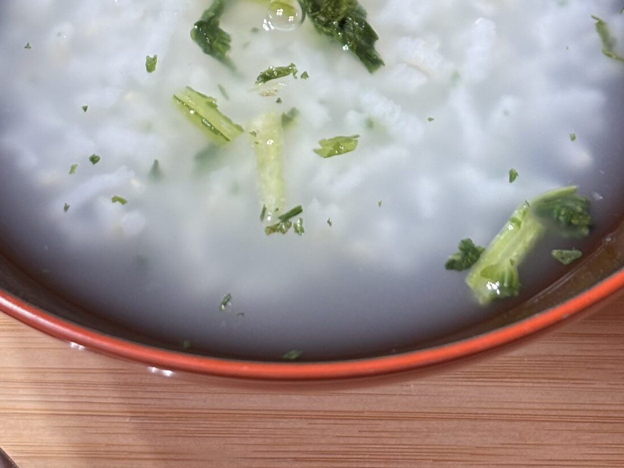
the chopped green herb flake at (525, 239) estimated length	2.0 cm
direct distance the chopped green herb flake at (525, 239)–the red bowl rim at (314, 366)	5.0 cm
